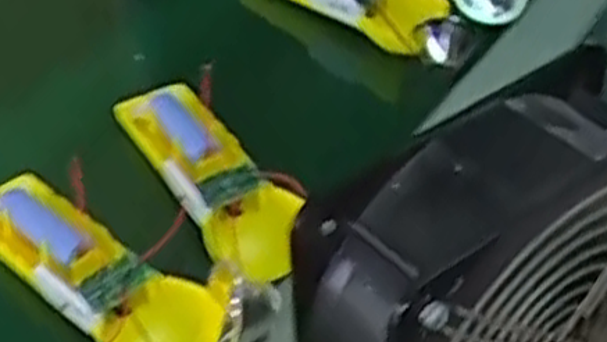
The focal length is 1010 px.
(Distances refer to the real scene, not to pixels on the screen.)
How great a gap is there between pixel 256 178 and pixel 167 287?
0.226ft

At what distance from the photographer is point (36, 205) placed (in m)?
0.478

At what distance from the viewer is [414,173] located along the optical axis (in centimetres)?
31.2

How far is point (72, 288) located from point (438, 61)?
226mm

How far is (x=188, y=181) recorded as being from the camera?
47.7cm

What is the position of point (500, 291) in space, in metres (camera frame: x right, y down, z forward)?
(0.058, 0.035, 0.299)

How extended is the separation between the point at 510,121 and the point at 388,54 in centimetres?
24.9

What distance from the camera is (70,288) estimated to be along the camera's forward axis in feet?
1.432

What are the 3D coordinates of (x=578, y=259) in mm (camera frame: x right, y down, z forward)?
(91, 29, 336)

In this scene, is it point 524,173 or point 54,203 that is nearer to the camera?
point 524,173

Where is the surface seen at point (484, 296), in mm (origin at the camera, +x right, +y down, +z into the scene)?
(53, 37, 297)

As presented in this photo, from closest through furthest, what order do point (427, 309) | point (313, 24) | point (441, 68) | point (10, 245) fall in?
point (427, 309)
point (10, 245)
point (441, 68)
point (313, 24)

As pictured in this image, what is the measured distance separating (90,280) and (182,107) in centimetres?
10.8

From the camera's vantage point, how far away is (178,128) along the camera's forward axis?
1.658 ft

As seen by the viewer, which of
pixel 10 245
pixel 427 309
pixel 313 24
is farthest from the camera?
pixel 313 24

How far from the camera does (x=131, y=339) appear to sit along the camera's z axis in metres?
0.415

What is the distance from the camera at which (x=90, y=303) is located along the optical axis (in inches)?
17.20

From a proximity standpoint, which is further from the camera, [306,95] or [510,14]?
[306,95]

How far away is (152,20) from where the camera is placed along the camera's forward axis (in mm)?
739

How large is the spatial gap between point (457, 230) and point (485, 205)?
13 mm

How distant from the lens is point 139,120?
1.717 ft

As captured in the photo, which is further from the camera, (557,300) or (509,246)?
(557,300)

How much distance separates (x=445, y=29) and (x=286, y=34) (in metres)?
0.122
